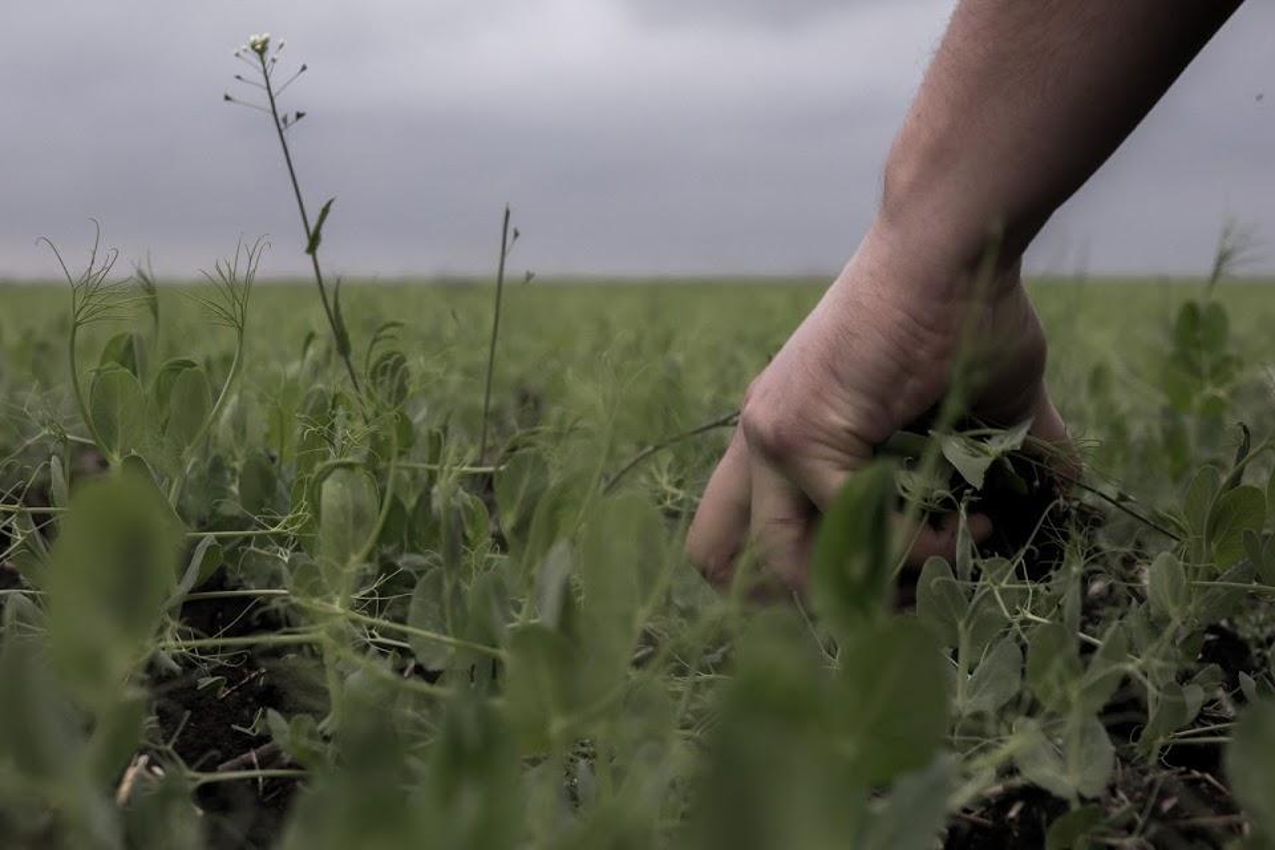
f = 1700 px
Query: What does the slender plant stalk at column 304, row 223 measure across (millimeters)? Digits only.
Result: 3
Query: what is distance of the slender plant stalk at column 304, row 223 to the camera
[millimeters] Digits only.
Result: 788
